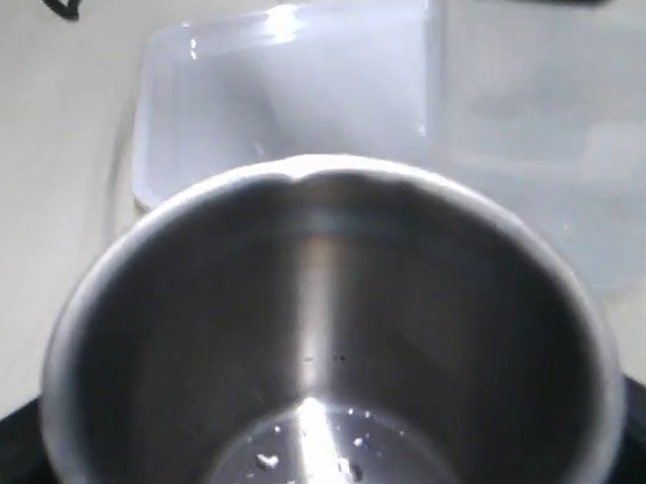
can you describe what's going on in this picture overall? a shiny metal container with a round rim fills most of the view, seen from above, with some small bits or droplets at the bottom. behind it are some blurry, clear plastic-looking items on a pale surface.
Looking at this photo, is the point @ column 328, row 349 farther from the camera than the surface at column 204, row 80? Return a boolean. false
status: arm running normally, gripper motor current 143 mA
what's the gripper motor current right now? 143 mA
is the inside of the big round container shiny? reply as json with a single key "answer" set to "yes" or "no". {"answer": "yes"}
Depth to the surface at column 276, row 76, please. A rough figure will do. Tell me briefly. Estimated at 32 cm.
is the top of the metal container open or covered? open
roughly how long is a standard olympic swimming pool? 50 metres
